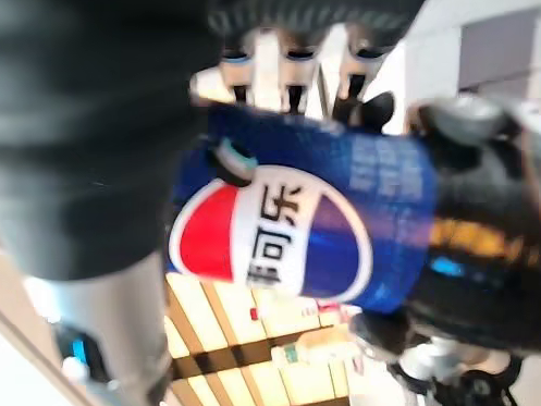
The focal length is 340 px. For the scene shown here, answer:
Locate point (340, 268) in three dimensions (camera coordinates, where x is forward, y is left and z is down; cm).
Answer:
(11.1, -2.2, 2.1)

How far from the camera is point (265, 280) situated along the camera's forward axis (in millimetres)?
118

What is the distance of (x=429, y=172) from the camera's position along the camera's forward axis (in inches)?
4.39

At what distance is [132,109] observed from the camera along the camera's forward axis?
54 millimetres

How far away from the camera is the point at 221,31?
0.263 ft

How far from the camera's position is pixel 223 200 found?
0.354ft

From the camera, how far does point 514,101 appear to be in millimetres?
125

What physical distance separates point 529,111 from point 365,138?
5.5 cm

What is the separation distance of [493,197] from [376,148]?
3.6 centimetres

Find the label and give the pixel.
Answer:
(314,229)

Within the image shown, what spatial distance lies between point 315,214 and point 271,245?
0.02 metres

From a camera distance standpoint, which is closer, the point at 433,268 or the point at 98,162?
the point at 98,162

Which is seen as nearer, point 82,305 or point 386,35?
point 82,305

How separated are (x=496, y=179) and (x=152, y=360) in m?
0.11

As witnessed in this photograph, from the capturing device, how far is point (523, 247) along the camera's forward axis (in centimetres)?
10.6

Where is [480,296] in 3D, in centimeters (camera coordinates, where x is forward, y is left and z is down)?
(11.0, -6.4, 2.9)

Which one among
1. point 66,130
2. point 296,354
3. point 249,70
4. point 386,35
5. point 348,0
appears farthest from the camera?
point 296,354

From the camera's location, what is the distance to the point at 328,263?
0.11 meters
